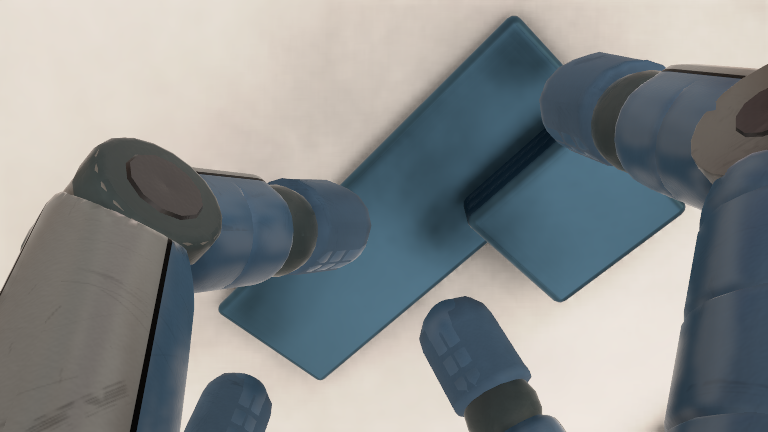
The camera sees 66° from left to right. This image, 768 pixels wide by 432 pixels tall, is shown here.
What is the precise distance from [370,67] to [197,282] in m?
0.088

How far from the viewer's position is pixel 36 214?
0.184 metres

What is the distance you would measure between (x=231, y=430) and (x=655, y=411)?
0.156 metres

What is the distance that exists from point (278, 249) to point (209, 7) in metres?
0.080

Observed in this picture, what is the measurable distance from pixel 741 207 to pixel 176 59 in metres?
0.141

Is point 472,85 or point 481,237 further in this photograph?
point 481,237

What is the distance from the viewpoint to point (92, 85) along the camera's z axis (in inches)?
6.48

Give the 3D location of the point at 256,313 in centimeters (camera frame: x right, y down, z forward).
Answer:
(-4.2, 3.2, 19.5)

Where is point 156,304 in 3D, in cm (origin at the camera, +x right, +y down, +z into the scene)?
(-2.7, 1.0, 7.0)

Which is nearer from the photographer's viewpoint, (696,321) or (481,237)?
(696,321)

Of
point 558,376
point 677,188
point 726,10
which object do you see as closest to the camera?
point 677,188

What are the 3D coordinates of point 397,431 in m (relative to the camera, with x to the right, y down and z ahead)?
(0.005, 0.082, 0.228)

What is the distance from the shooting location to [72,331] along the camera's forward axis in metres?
0.061

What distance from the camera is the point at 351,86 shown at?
164 mm

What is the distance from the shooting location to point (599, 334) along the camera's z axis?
0.205 metres

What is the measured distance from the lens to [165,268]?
0.247 feet

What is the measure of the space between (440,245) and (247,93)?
72 millimetres

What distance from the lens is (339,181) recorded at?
0.584 ft

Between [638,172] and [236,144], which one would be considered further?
[236,144]

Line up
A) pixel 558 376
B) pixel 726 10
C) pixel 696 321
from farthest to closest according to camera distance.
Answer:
pixel 558 376
pixel 726 10
pixel 696 321

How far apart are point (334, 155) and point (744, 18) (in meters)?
0.115

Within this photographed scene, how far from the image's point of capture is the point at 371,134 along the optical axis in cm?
17.1

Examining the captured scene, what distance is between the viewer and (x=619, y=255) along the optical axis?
16.9 cm
